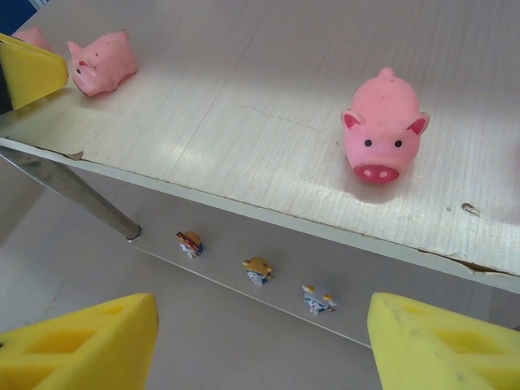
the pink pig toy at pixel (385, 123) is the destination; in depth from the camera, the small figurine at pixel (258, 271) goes closer
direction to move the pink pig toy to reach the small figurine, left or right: left
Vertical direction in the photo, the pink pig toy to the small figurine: down.
